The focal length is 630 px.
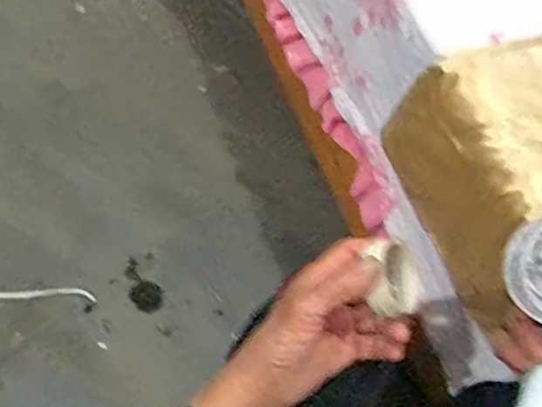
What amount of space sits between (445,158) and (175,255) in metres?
0.557

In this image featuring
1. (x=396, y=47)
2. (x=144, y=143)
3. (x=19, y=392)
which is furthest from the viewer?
(x=144, y=143)

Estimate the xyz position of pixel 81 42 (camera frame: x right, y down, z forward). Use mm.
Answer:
(-359, -303, 1198)

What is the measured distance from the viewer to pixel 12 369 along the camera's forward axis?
3.022 feet

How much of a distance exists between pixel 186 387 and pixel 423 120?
541 mm

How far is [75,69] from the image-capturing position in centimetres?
118.5

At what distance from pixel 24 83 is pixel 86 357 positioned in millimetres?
544

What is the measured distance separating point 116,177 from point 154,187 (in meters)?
0.070

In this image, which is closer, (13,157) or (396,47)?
(396,47)

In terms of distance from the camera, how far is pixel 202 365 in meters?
0.934

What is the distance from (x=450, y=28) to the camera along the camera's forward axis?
0.635m

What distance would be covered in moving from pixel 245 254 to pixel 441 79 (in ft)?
1.721

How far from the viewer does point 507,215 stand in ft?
1.838

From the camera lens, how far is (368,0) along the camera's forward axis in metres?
0.694

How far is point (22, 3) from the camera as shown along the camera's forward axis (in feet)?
4.034

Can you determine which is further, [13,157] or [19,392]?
[13,157]

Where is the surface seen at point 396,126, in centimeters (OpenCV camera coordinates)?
(12.4, -7.6, 64.0)

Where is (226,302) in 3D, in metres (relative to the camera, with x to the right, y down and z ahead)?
(-0.070, 0.156, 0.982)

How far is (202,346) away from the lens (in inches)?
37.17

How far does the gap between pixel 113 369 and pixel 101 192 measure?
33.6 centimetres

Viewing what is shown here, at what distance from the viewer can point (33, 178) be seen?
1108 millimetres

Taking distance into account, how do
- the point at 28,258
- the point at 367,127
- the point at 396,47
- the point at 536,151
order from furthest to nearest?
the point at 28,258, the point at 367,127, the point at 396,47, the point at 536,151

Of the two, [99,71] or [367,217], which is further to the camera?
[99,71]
